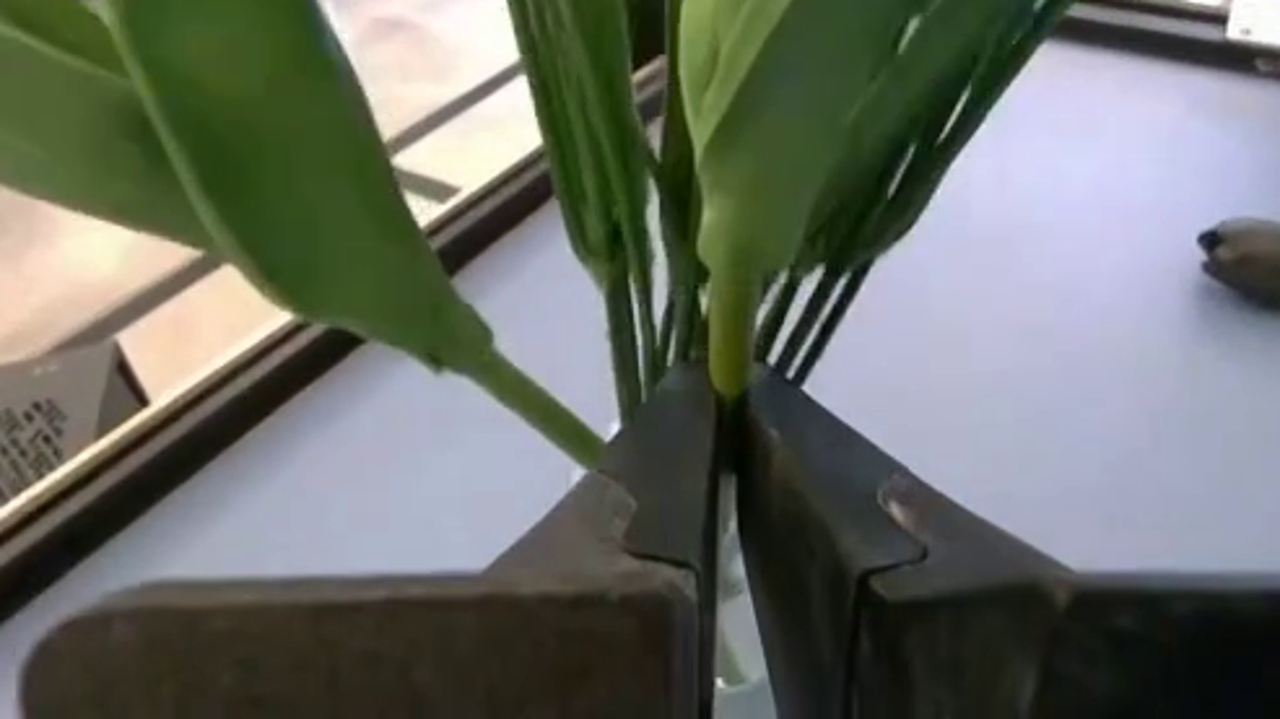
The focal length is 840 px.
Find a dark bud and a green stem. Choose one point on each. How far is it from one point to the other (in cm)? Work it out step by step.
Dark bud: at (1265, 255), depth ≈ 34.2 cm
Green stem: at (733, 302), depth ≈ 9.5 cm
Difference in the image plane ≈ 24.4 cm
Depth difference = 34.2 − 9.5 = 24.7 cm
Distance = √(difference in the image plane² + depth difference²) = √(24.4² + 24.7²) = 34.7 cm
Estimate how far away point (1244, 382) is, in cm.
32.0
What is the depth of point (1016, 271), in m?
0.38
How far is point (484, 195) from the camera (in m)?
0.41
